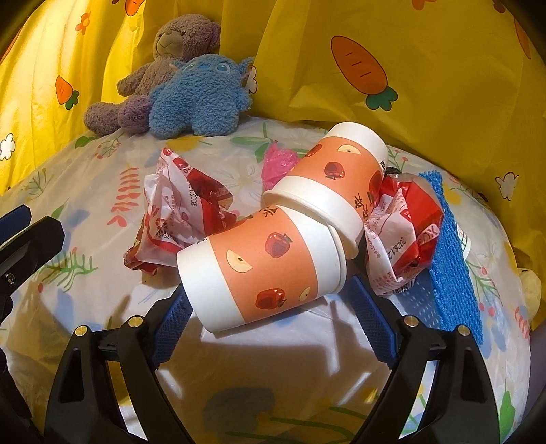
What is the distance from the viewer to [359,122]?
1.190 feet

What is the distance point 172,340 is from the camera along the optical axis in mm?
77

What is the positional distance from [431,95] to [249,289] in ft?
1.304

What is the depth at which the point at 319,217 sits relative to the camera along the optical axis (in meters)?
0.103

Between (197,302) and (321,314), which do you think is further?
(321,314)

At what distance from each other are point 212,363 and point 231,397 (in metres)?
0.025

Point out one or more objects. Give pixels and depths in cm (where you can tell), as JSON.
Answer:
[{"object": "bear", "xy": [171, 51]}, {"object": "blue cloth", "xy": [450, 253], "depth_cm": 11.5}, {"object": "blue plush", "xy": [198, 99], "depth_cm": 29.6}, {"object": "yellow curtain", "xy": [427, 68]}, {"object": "pink bag", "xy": [280, 161], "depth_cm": 17.9}]

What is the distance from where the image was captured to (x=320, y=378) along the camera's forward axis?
10.2 centimetres

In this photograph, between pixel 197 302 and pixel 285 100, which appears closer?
pixel 197 302

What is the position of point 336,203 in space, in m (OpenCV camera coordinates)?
(0.034, -0.010, 0.105)

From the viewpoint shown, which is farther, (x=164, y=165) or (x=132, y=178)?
(x=132, y=178)

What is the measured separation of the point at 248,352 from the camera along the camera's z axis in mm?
114

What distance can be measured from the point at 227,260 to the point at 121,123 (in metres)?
0.404

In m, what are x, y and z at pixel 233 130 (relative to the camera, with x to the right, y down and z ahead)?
(-0.065, -0.161, 0.337)

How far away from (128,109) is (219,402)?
42.9 cm

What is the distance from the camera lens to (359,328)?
128 mm

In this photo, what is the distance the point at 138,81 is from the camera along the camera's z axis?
1.253 ft

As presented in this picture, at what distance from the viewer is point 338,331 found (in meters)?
0.126
